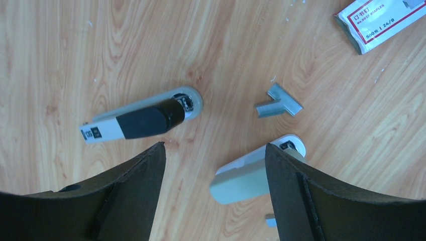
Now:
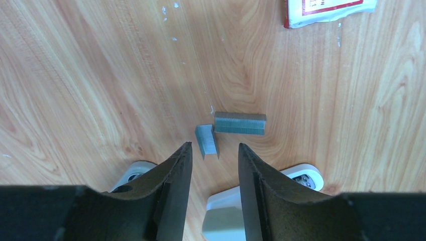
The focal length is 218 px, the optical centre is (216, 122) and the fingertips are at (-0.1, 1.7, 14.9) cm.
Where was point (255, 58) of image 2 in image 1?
[324, 61]
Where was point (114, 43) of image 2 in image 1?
out of view
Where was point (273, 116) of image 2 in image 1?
[307, 106]
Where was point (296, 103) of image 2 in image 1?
[328, 106]
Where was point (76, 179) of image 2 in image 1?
[125, 74]
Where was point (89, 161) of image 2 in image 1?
[151, 65]
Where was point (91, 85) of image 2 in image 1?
[209, 12]
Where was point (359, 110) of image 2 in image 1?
[361, 133]
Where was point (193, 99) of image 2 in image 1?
[267, 64]
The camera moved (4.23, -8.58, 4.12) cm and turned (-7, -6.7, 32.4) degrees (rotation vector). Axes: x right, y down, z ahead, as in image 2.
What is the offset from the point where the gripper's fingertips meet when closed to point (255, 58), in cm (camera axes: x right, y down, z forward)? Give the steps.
Same point in image 1: (324, 61)
Lens distortion: small
Corrected for the turn = (324, 61) rotated by (7, 6.7, -32.4) degrees = (299, -35)
Parallax in y = -35 − 58 = -93 px
Pixels from centre = -35 − 122 = -157 px
Depth = (focal length × move down − pixels from centre × move ahead) ÷ parallax = (218 × (-8.58) − (-157) × 4.12) ÷ (-93) = (-1870.44 − (-646.84)) ÷ (-93) = -1223.6 ÷ (-93) = 13.2 cm
Right of the camera = (x − centre x) × depth ÷ focal length = (255 − 216) × 13.2 ÷ 218 = 2.4 cm
Down from the camera = (y − centre y) × depth ÷ focal length = (58 − 122) × 13.2 ÷ 218 = -3.9 cm
From the fingertips = (right, down, depth) − fingertips = (2.4, -3.9, 13.2) − (-0.1, 1.7, 14.9) = (2.5, -5.6, -1.7) cm
Between the fingers? no
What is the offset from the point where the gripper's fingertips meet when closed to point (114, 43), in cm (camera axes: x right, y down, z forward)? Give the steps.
Same point in image 1: out of view, so can't triangulate
Depth by eye ≈ 13.3 cm
Right of the camera = (x − centre x) × depth ÷ focal length = (114 − 216) × 13.3 ÷ 218 = -6.2 cm
Down from the camera = (y − centre y) × depth ÷ focal length = (43 − 122) × 13.3 ÷ 218 = -4.8 cm
From the fingertips = (right, down, depth) − fingertips = (-6.2, -4.8, 13.3) − (-0.1, 1.7, 14.9) = (-6.1, -6.5, -1.6) cm
Between the fingers? no
